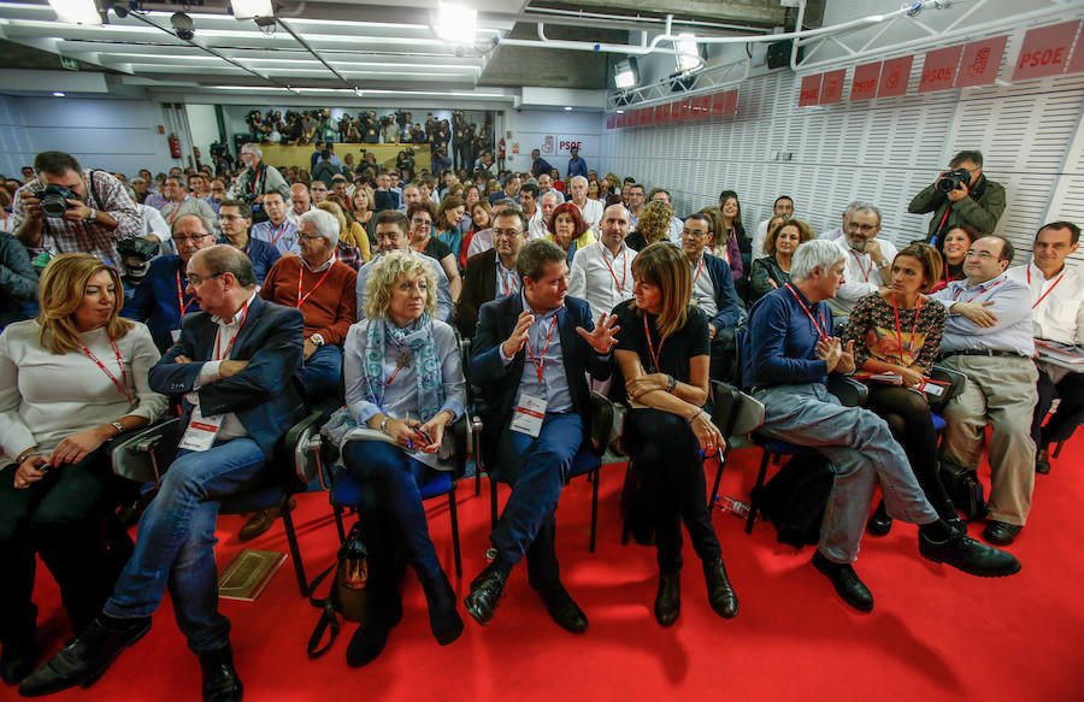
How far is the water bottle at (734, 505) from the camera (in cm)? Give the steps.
Endpoints: (715, 500), (749, 513)
Physical size ~ 20.0 cm
Size in pixels = sqrt((749 - 715)**2 + (513 - 500)**2) = 36 px
Focal length ~ 470 px
Distance = focal length * physical size / size in pixels = 470 * 20.0 / 36 = 261.1 cm
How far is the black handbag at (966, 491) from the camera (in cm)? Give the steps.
Endpoints: (949, 461), (975, 521)
Physical size ~ 35.4 cm
Size in pixels = sqrt((975 - 949)**2 + (521 - 461)**2) = 65 px
Distance = focal length * physical size / size in pixels = 470 * 35.4 / 65 = 256.0 cm
